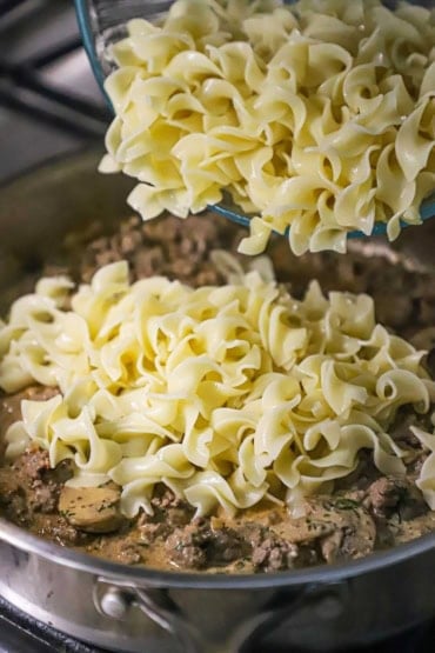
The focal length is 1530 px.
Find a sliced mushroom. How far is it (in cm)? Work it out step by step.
Pixel: (92, 508)
Edge pixels: (59, 500), (124, 518)
Size in the image = sqrt((124 - 59)**2 + (518 - 500)**2) = 67 px
Real size ~ 3.2 cm
Depth = focal length * real size / size in the image = 1530 * 3.2 / 67 = 73.1 cm
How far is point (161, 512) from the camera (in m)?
0.738
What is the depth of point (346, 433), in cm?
74.5
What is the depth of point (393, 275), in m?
0.877
